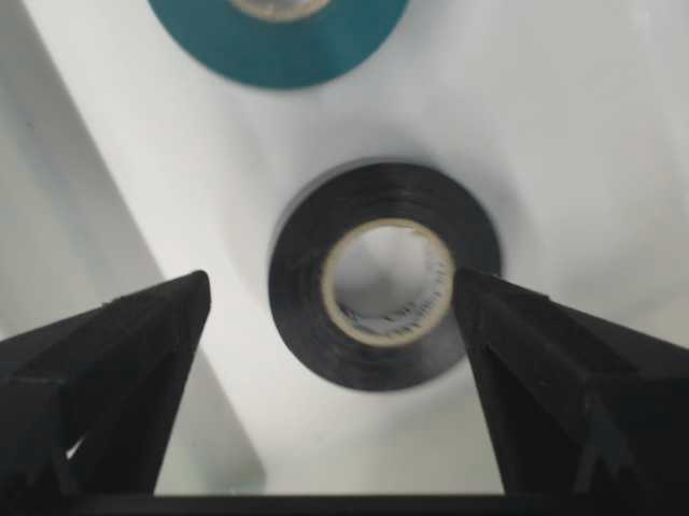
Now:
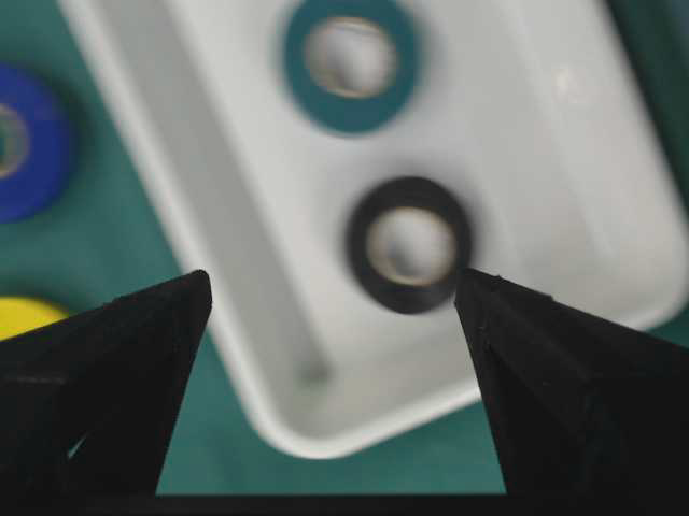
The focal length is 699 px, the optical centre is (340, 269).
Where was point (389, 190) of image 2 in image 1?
[348, 190]
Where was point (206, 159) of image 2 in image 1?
[29, 141]
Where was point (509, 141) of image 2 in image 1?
[560, 81]
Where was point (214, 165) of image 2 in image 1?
[45, 149]
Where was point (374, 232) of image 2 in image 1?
[327, 266]
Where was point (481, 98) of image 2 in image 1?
[512, 5]
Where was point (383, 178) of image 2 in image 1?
[343, 158]
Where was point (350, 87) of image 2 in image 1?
[269, 0]
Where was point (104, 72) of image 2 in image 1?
out of view
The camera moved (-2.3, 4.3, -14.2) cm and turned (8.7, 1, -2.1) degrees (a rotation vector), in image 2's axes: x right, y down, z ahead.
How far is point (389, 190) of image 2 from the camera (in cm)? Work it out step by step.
Same point in image 1: (348, 190)
Lens distortion: small
Corrected for the turn = (348, 190) rotated by (-8.7, -1, 2.1) degrees = (337, 297)
Disparity in y = 297 - 190 = 107 px
Pixels from centre = 297 - 269 = 28 px
Depth = (focal length * move down - pixels from centre * move ahead) / disparity = (699 * 4.3 - 28 * (-14.2)) / 107 = (3005.7 - (-397.6)) / 107 = 3403.3 / 107 = 31.8 cm
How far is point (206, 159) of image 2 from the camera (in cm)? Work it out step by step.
Same point in image 1: (29, 141)
Lens distortion: small
Corrected for the turn = (29, 141) rotated by (-8.7, -1, 2.1) degrees = (23, 237)
Disparity in x = 23 - 206 = -183 px
Pixels from centre = 23 - 340 = -317 px
Depth = (focal length * move right - pixels from centre * move ahead) / disparity = (699 * (-2.3) - (-317) * (-14.2)) / (-183) = (-1607.7 - 4501.4) / (-183) = -6109.1 / (-183) = 33.4 cm
